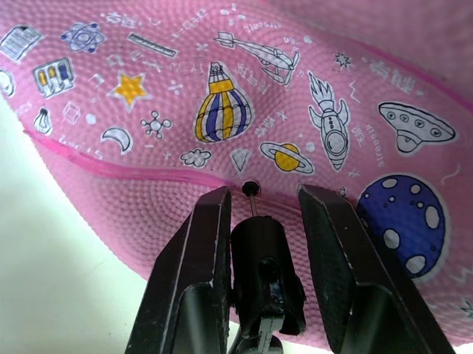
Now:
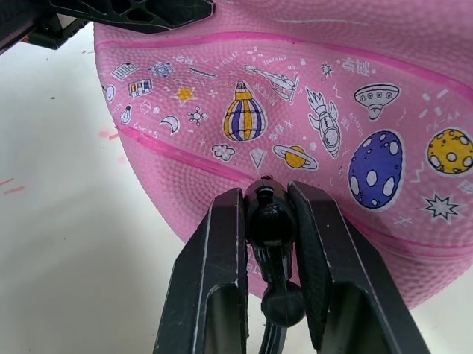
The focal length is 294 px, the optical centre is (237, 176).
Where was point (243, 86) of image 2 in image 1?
[220, 71]
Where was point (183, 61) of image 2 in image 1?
[118, 22]
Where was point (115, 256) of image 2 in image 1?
[61, 250]
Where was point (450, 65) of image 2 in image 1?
out of view
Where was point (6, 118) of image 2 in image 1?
out of view
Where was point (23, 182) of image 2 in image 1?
out of view
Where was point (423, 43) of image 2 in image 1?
out of view
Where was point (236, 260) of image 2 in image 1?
on the gripper
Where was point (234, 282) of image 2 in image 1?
on the gripper
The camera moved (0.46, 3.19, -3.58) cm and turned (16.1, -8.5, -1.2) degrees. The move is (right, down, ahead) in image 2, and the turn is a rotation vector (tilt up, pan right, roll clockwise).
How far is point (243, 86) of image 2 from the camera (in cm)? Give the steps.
In image 1: (220, 71)
Lens distortion: small
With the camera's turn undone = (220, 71) rotated by (-16.1, 8.5, 1.2) degrees = (265, 158)
Disparity in y = 158 - 86 = 72 px
Pixels from centre = 158 - 176 = -18 px
Depth = (focal length * move down - pixels from centre * move ahead) / disparity = (294 * 3.19 - (-18) * (-3.58)) / 72 = (937.86 - 64.44) / 72 = 873.42 / 72 = 12.1 cm
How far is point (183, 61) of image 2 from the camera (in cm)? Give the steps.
In image 1: (118, 22)
Lens distortion: small
With the camera's turn undone = (118, 22) rotated by (-16.1, 8.5, 1.2) degrees = (177, 119)
Disparity in y = 119 - 61 = 58 px
Pixels from centre = 119 - 176 = -57 px
Depth = (focal length * move down - pixels from centre * move ahead) / disparity = (294 * 3.19 - (-57) * (-3.58)) / 58 = (937.86 - 204.06) / 58 = 733.8 / 58 = 12.7 cm
